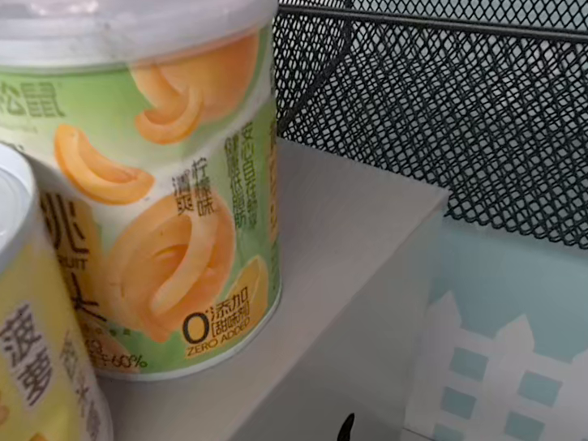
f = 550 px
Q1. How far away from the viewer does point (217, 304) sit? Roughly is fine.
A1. 5 in

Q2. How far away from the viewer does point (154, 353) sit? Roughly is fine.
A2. 5 in

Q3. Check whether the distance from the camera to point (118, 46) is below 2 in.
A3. no

